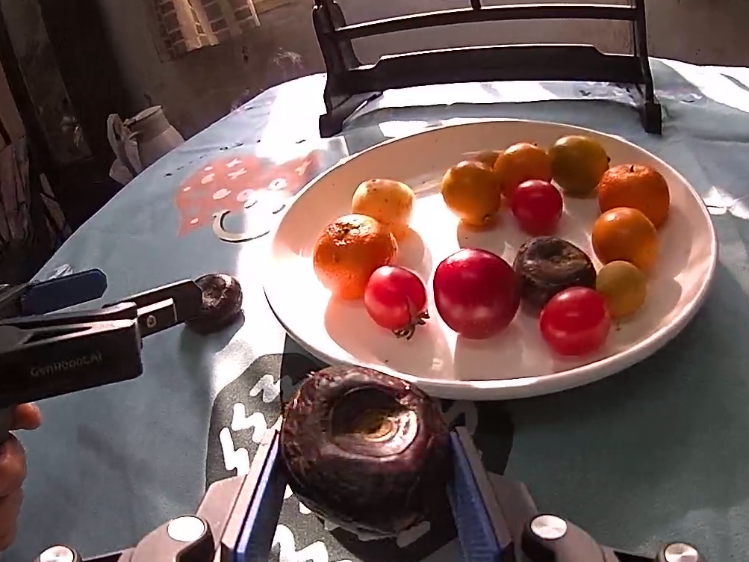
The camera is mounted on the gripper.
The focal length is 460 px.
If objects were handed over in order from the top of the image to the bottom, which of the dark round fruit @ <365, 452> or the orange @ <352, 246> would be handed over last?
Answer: The dark round fruit
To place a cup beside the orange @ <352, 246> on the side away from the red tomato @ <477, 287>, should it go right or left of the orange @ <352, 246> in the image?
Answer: Left
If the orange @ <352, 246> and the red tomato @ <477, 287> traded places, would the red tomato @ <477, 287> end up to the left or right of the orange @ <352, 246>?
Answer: Left
